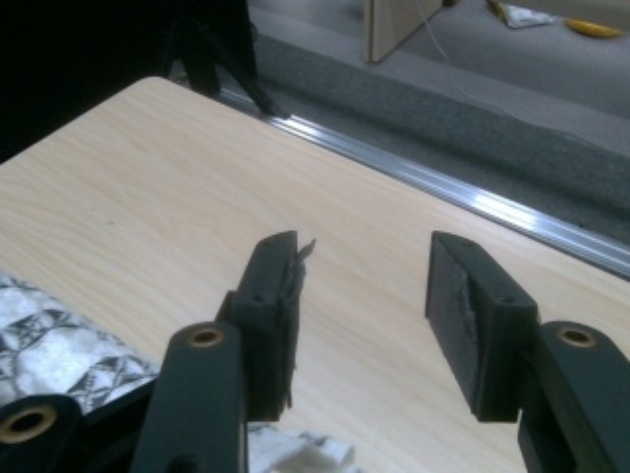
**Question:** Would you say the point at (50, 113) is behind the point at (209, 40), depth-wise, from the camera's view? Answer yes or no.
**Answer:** no

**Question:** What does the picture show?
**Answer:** Two dark gripper fingers are held open above a light wood-grain tabletop, with black-and-white patterned material at the lower left and a metal rail along the far edge.

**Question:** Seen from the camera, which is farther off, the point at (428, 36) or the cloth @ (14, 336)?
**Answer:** point at (428, 36)

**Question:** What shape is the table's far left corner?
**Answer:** Rounded

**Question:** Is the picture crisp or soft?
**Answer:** Somewhat soft and grainy

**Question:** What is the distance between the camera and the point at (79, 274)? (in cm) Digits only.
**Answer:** 39.5

